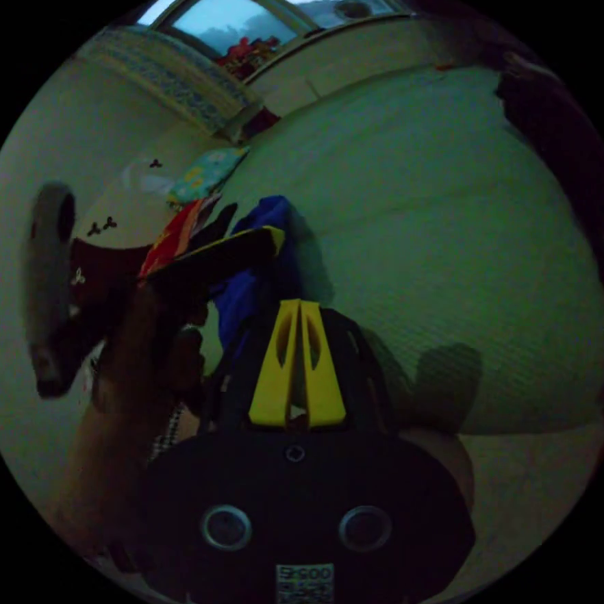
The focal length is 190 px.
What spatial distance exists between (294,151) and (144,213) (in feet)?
6.545

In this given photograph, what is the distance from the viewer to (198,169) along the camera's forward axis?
1777 millimetres

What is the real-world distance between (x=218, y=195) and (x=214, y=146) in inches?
75.70

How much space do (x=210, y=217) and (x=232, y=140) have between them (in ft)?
8.328

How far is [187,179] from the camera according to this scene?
174.1cm

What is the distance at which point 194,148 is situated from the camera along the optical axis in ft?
7.135

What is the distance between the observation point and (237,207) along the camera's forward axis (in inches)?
43.68

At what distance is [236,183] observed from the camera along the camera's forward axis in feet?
4.818

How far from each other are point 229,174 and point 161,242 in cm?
110.1

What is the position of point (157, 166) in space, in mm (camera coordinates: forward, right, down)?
(1787, -1922, -1836)

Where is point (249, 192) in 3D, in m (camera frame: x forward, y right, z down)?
(1.115, -0.337, -0.712)

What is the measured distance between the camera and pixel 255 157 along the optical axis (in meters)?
1.575

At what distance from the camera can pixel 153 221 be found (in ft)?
5.978

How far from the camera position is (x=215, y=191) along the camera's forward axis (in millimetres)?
1752

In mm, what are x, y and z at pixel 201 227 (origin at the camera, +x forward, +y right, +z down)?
(1533, -898, -679)

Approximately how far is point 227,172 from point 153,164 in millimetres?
1154

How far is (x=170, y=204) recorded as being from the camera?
1.851 m
